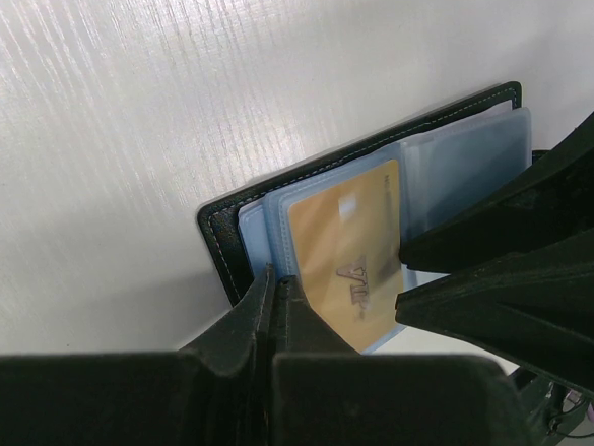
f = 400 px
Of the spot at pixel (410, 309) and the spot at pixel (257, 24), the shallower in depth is the spot at pixel (257, 24).
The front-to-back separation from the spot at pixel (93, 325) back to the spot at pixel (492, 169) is 0.055 m.
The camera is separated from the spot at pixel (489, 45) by 0.174 m.
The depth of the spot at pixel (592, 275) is 0.112 m.
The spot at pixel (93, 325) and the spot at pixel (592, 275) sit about 0.154 m from each other.
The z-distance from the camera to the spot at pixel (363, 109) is 0.153 m.
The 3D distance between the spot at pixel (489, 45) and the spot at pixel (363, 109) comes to 0.072 m.
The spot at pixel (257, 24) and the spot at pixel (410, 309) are 0.113 m apart.
